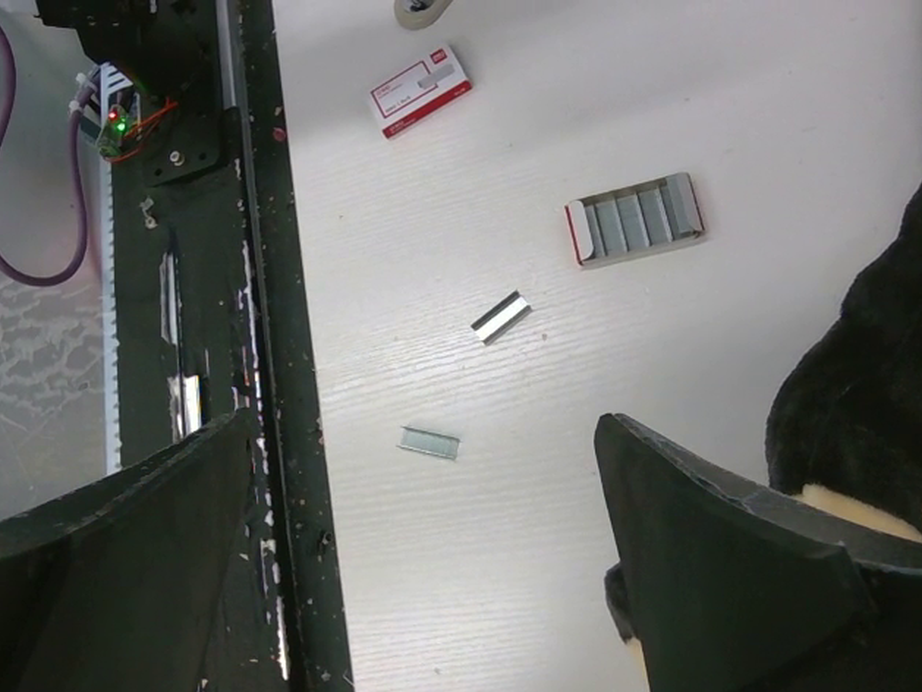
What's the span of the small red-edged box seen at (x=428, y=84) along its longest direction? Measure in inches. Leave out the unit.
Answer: 2.6
